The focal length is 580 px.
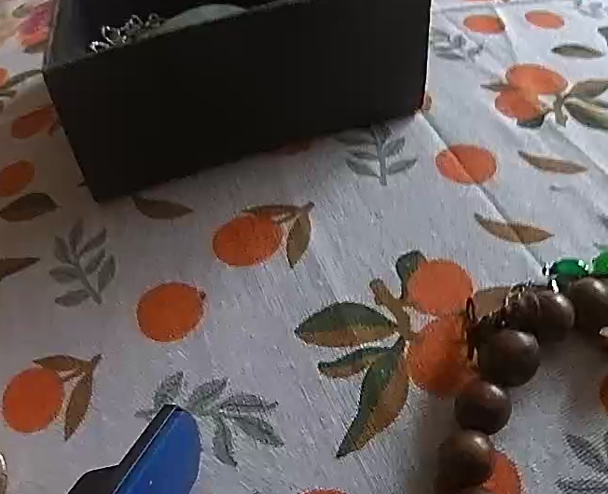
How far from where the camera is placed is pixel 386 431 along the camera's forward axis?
0.436 feet

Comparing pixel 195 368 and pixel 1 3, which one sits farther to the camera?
pixel 1 3

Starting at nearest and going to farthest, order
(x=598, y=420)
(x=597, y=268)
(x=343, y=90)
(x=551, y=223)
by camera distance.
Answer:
(x=598, y=420) → (x=597, y=268) → (x=551, y=223) → (x=343, y=90)

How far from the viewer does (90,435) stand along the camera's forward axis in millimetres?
140

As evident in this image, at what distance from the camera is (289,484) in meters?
0.127

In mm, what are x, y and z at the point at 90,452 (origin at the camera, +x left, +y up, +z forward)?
(58, -52, 137)

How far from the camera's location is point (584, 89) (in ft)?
0.710

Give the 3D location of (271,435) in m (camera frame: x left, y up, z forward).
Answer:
(0.009, -0.046, 0.136)

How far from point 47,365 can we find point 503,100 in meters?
0.190

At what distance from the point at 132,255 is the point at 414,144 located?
104mm

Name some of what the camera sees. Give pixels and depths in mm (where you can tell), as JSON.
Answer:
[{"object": "brown wooden bead bracelet", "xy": [561, 418]}, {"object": "black box", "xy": [235, 45], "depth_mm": 167}, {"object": "orange-print tablecloth", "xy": [328, 268], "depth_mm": 168}]

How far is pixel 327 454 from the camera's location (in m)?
0.131

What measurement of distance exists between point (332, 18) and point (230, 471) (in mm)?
133

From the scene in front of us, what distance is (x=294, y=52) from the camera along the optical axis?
0.574 feet

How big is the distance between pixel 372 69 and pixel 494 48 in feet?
0.285

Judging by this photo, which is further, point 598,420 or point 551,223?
point 551,223

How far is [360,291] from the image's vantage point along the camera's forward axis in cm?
16.1

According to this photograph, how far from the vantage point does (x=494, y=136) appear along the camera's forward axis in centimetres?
20.0
